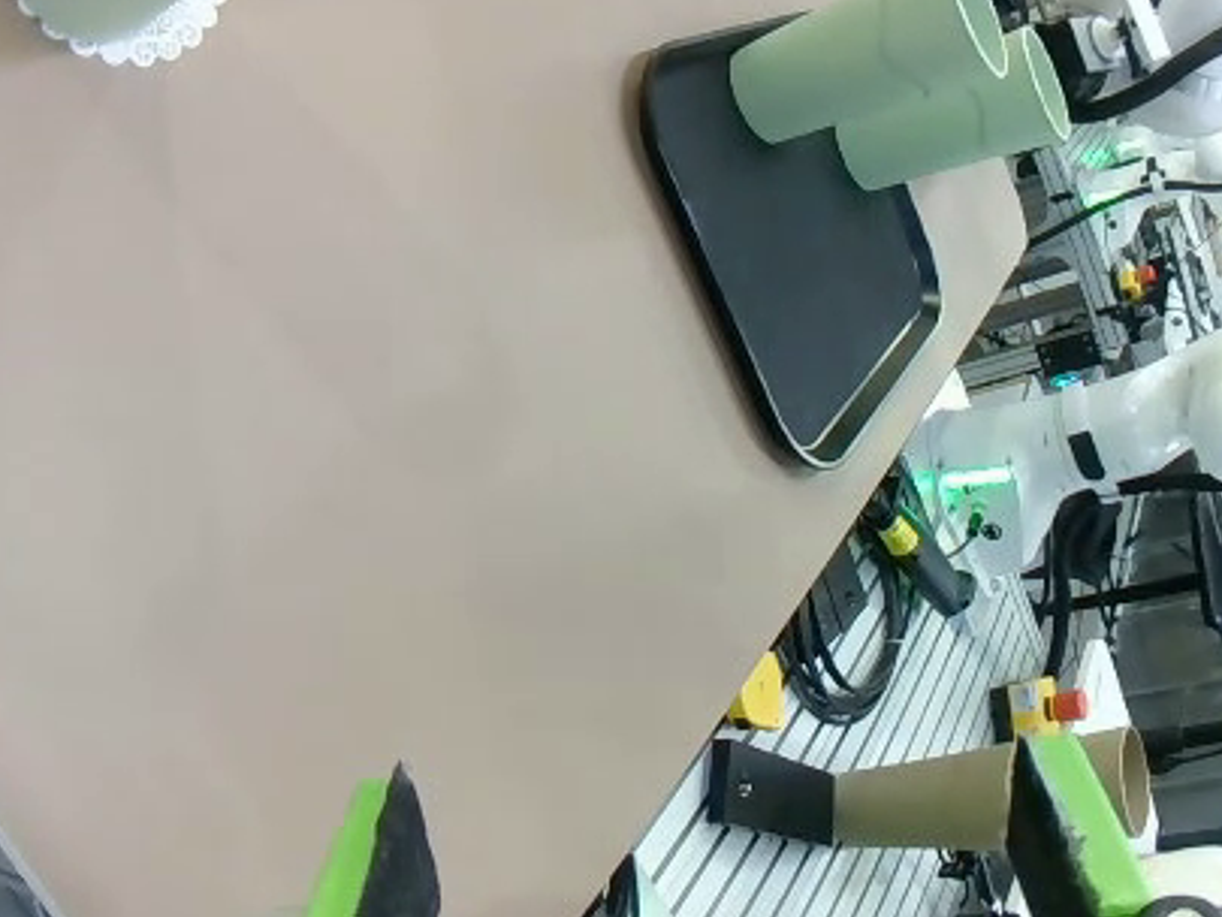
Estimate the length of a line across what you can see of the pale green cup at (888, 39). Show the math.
Actual size ≈ 16.9 cm
Edges: (733, 91), (991, 6)
Apparent size = √((991 - 733)² + (91 - 6)²) = 272 px
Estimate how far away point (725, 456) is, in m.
0.57
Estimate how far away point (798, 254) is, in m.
0.69
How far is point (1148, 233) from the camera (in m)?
2.82
